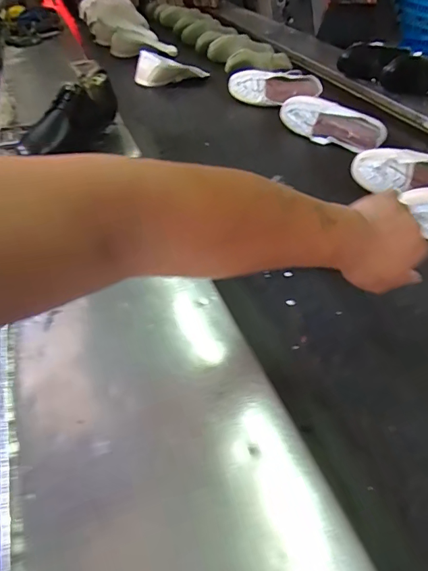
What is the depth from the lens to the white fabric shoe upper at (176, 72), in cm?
113.3
